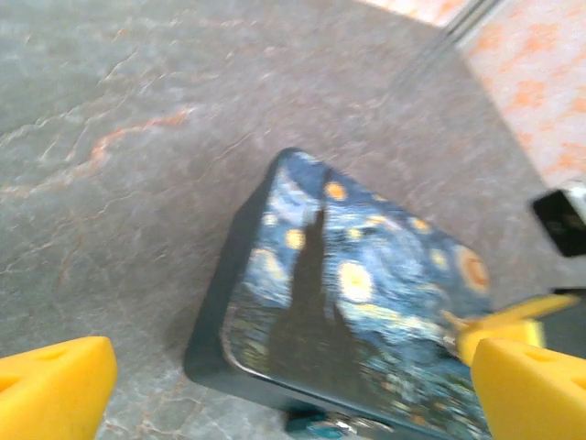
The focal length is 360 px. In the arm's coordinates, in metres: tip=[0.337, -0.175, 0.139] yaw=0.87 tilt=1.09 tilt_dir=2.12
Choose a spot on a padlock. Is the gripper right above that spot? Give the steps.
Padlock: at (316, 423)
Spot straight below the gripper: (169, 397)
Error right in the image ≈ 0.073 m
Error up in the image ≈ -0.013 m
Image right, in the arm's axes = (cos(yaw), sin(yaw)) = (cos(0.87), sin(0.87)) = (0.645, 0.764)
Image up, in the arm's axes = (-sin(yaw), cos(yaw)) = (-0.764, 0.645)
Move = error right × image right + error up × image up = 0.073 × (0.645, 0.764) + (-0.013) × (-0.764, 0.645) = (0.057, 0.047) m
New position = tip + move = (0.337, -0.175) + (0.057, 0.047) = (0.394, -0.128) m
Length of the move = √(0.057² + 0.047²) = 0.074 m
Lined up (within 0.02 m)? 0.074 ≥ 0.02, so no
